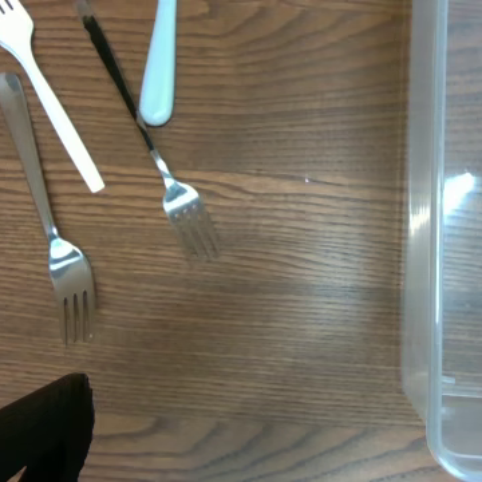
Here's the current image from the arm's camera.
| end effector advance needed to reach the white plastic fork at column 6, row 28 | 257mm |
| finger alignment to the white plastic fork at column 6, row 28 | left: 205mm and up: 74mm |
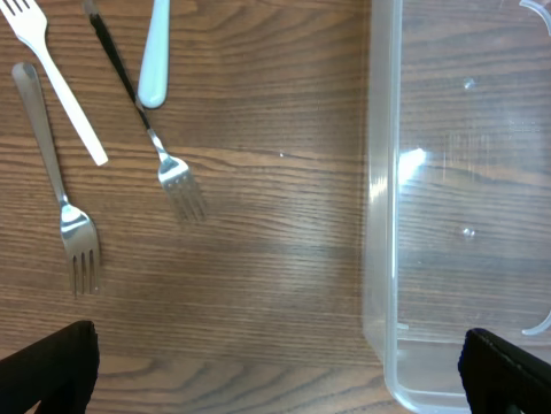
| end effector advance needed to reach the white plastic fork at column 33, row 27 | 256mm |
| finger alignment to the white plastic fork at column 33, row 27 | left: 197mm and up: 72mm |
